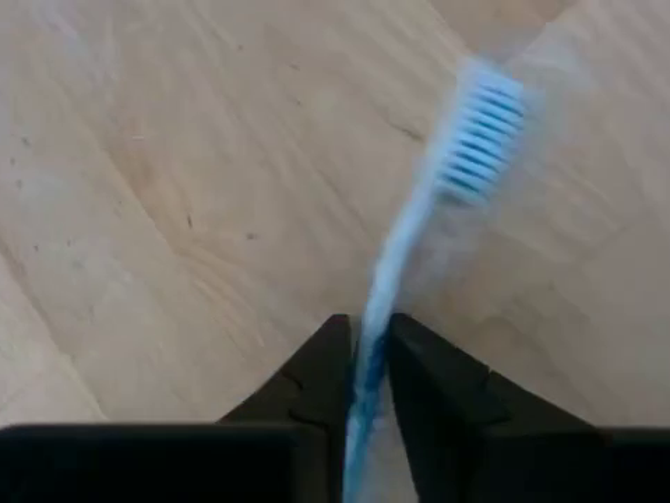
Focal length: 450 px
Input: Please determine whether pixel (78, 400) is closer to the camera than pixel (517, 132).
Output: No.
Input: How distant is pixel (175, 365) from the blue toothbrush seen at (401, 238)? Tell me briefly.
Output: About 60 millimeters.
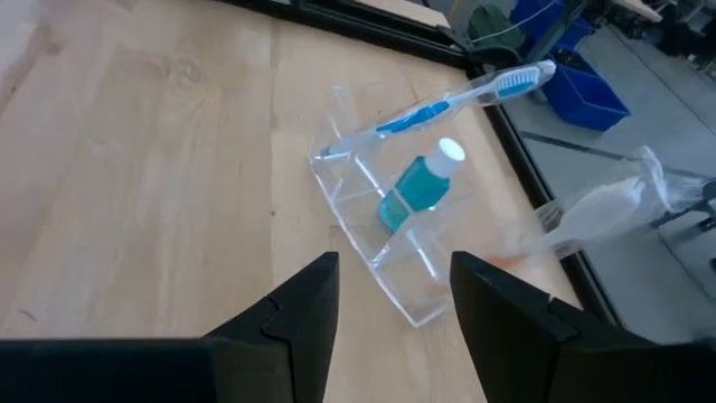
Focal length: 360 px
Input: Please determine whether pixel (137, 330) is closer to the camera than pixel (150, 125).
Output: Yes.
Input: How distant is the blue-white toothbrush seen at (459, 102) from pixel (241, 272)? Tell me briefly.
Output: About 201 millimeters.
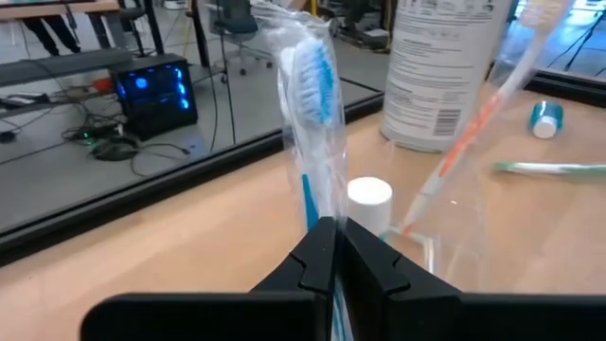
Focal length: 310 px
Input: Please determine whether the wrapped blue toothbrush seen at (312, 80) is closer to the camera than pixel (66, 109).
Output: Yes.
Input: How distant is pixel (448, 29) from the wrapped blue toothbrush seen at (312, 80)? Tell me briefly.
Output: About 241 millimeters.
